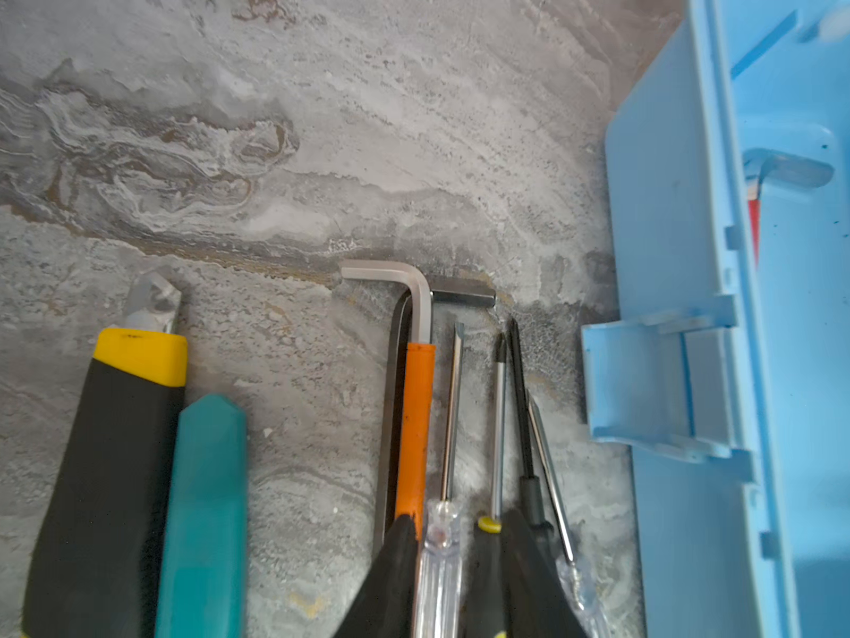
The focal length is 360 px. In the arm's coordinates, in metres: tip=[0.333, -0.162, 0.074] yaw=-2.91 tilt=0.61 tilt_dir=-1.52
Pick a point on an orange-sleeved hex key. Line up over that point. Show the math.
Orange-sleeved hex key: at (418, 420)
Going straight down, the gripper lands at: (434, 474)
Offset right in the image ≈ -0.008 m
Offset up in the image ≈ 0.023 m
Image right, in the arm's axes = (cos(yaw), sin(yaw)) = (cos(-2.91), sin(-2.91)) = (-0.973, -0.230)
Image up, in the arm's axes = (-sin(yaw), cos(yaw)) = (0.230, -0.973)
Move = offset right * image right + offset up * image up = -0.008 * (-0.973, -0.230) + 0.023 * (0.230, -0.973) = (0.013, -0.021) m
New position = tip + move = (0.333, -0.162) + (0.013, -0.021) = (0.346, -0.183) m
Distance to move = sqrt(0.013^2 + (-0.021)^2) = 0.025 m
Lined up already (within 0.02 m)? 0.025 >= 0.02, so no
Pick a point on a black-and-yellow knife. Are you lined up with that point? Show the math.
Black-and-yellow knife: at (117, 442)
Going straight down, the gripper lands at: (434, 474)
Offset right in the image ≈ -0.118 m
Offset up in the image ≈ 0.018 m
Image right, in the arm's axes = (cos(yaw), sin(yaw)) = (cos(-2.91), sin(-2.91)) = (-0.973, -0.230)
Image up, in the arm's axes = (-sin(yaw), cos(yaw)) = (0.230, -0.973)
Move = offset right * image right + offset up * image up = -0.118 * (-0.973, -0.230) + 0.018 * (0.230, -0.973) = (0.119, 0.010) m
New position = tip + move = (0.333, -0.162) + (0.119, 0.010) = (0.452, -0.152) m
Distance to move = sqrt(0.119^2 + 0.010^2) = 0.119 m
Lined up (within 0.02 m)? 0.119 >= 0.02, so no
